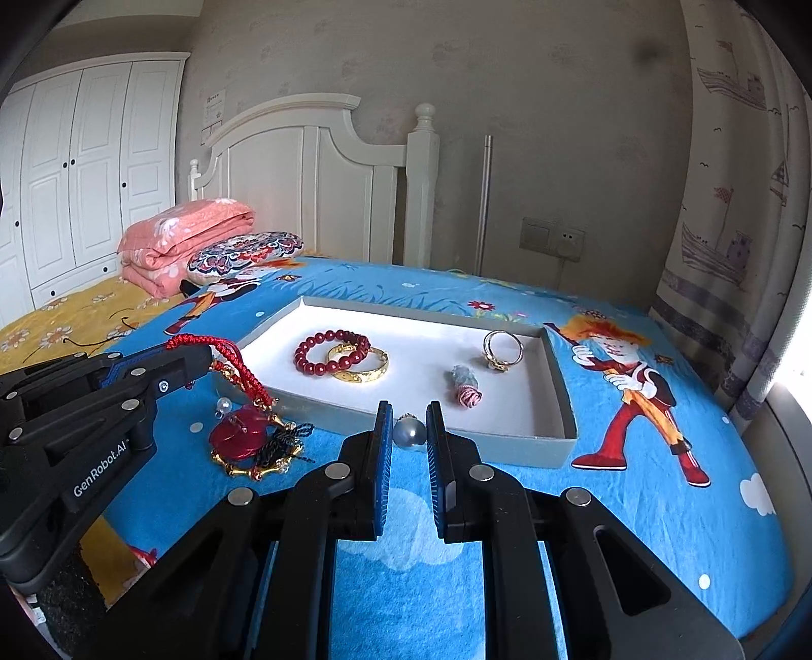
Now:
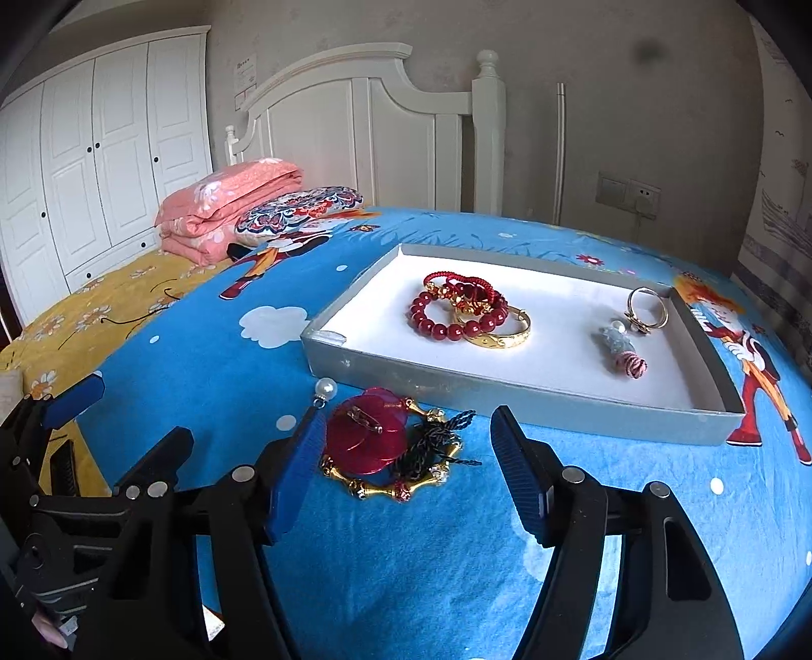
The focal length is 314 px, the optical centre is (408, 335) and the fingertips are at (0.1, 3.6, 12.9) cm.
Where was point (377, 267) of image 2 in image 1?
[279, 315]
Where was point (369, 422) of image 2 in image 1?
[240, 425]
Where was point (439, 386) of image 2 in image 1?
[297, 408]
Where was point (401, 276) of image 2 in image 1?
[299, 323]
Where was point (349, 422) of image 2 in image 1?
[229, 425]
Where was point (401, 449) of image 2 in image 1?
[261, 445]
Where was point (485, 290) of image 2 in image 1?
[355, 336]
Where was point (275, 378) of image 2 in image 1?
[193, 396]
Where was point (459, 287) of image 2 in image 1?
[339, 333]
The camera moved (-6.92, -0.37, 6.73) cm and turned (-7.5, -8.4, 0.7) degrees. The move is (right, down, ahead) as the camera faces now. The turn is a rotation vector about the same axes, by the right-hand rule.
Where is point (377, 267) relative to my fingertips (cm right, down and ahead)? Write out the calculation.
Match in image 1: (279, 315)
Lens distortion: too large to triangulate
Depth: about 27.4 cm
Right of the camera: about -2.7 cm
Down from the camera: about -6.1 cm
Offset = (right, down, depth) - fingertips = (-2.7, -6.1, 27.4) - (0.1, 3.6, 12.9) = (-2.8, -9.7, 14.5) cm
Between the fingers? no
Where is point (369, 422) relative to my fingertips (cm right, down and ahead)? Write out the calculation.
Match in image 1: (240, 425)
Lens distortion: too large to triangulate
Depth: about 14.6 cm
Right of the camera: about -1.9 cm
Down from the camera: about 4.2 cm
Offset = (right, down, depth) - fingertips = (-1.9, 4.2, 14.6) - (0.1, 3.6, 12.9) = (-2.0, 0.6, 1.7) cm
Between the fingers? maybe
